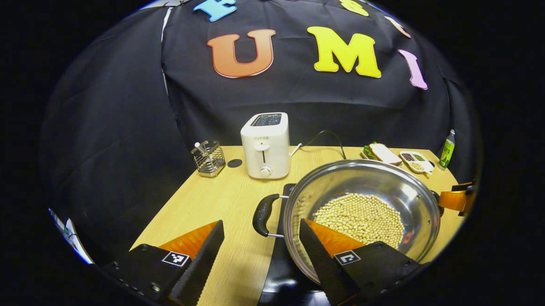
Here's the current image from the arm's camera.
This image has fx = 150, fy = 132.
Q: Measured from the camera, is pixel (204, 56) farther than the light wooden table near (228, 200)?
A: Yes.
Q: Let me check the distance from the light wooden table near (228, 200) to pixel (204, 56).
A: 71.1 centimetres.
Q: Can you tell how far pixel (214, 242) is from the camera?
A: 10.1 centimetres.
Q: how far is pixel (256, 169) from pixel (310, 148) in real life
A: 29.2 centimetres.
Q: how far away is pixel (262, 84) from the camera in this shot
A: 58.3 centimetres.
Q: depth of pixel (346, 179)
A: 25.3 centimetres.
Q: In this photo, does pixel (330, 143) lie less than 100 centimetres from the point the shot was taken from?
A: Yes.
Q: Depth check: which is nearer the camera, pixel (256, 169) or pixel (310, 148)?
A: Pixel (256, 169).
